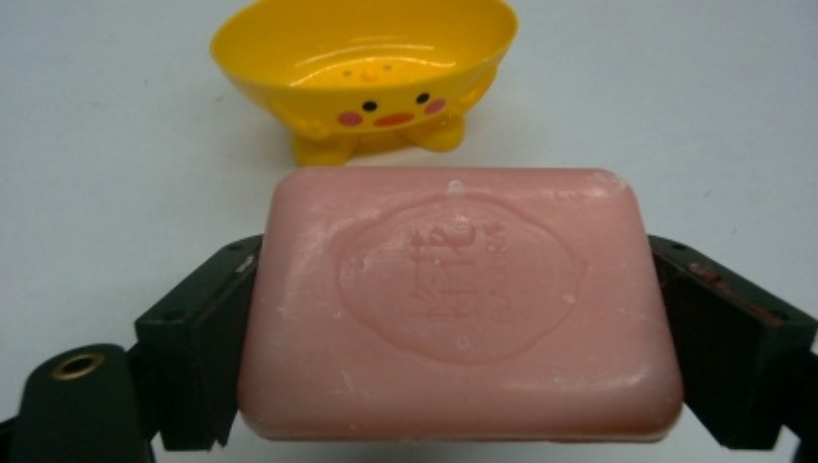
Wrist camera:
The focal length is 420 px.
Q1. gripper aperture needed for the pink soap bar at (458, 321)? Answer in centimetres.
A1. 4.8 cm

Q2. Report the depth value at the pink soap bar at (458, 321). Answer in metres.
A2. 0.070 m

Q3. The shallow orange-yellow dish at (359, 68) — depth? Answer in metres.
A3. 0.206 m

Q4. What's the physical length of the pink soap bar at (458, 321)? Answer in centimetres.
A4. 7.3 cm

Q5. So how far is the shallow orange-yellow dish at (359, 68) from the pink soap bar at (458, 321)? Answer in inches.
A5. 6.7 in

